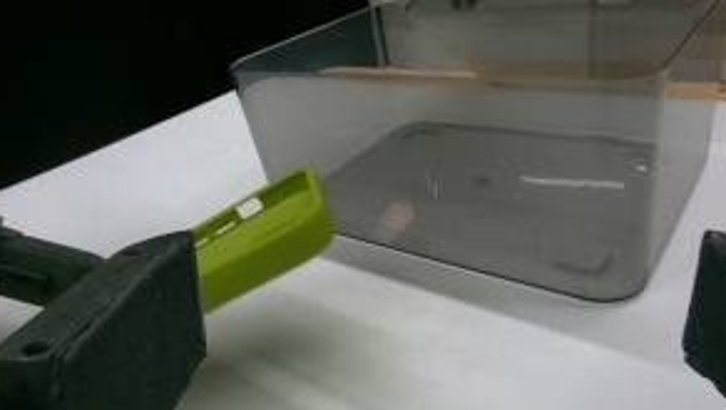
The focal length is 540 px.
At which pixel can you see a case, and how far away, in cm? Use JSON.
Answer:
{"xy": [515, 170], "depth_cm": 21.4}

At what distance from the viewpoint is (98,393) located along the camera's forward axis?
65 mm

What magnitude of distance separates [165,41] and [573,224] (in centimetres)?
140.0

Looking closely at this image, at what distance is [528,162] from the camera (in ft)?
0.685

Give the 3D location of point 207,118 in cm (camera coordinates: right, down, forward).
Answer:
(-16.2, -9.1, 58.0)

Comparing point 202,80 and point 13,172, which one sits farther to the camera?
point 202,80

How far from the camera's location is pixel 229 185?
0.413m

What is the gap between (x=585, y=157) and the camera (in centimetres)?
19.2

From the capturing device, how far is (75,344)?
0.062 meters

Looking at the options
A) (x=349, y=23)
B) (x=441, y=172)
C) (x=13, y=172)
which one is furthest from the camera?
(x=13, y=172)

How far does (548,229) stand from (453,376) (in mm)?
71

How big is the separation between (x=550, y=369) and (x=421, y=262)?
93 mm

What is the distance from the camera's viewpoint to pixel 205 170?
451mm

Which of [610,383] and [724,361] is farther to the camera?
[610,383]

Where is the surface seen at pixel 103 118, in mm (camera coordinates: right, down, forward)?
(-622, -209, 1337)

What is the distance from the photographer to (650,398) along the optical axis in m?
0.177

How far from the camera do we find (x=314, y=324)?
250 mm

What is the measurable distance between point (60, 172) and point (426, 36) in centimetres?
36.2
